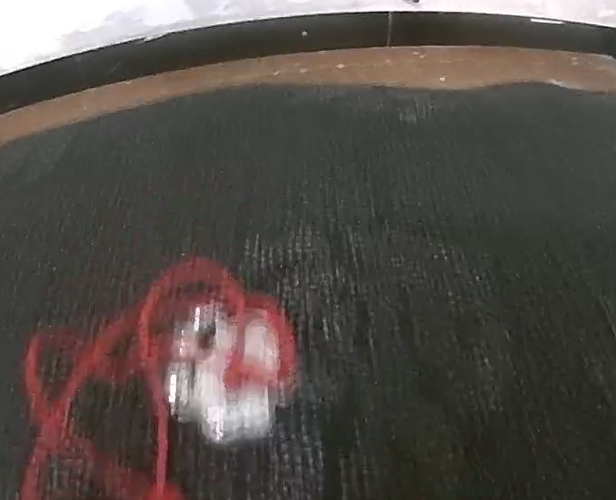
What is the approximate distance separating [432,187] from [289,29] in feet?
4.217

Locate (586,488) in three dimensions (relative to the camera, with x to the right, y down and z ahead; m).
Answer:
(0.066, 0.053, 0.107)

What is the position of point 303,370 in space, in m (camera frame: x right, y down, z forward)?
(-0.001, 0.030, 0.132)

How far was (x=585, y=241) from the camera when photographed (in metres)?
0.170

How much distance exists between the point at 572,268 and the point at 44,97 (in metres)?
1.418

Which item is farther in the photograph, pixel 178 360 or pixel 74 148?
pixel 74 148

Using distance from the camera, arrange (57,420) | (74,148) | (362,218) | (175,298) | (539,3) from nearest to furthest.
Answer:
(57,420) < (175,298) < (362,218) < (74,148) < (539,3)

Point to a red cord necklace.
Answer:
[154,444]

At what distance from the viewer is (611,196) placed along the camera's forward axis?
191 millimetres

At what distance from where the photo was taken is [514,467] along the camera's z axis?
11.2 cm

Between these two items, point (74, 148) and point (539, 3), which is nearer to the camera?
point (74, 148)

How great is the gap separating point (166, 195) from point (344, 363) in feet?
0.302

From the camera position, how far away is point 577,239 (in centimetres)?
17.1

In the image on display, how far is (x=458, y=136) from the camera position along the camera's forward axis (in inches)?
8.53

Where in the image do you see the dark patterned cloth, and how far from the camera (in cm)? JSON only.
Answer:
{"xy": [476, 283], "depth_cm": 15.5}

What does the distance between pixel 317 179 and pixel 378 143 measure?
35 mm

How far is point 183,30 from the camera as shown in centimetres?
128.6

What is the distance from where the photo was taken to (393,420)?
0.122 metres

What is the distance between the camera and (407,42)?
4.695 feet
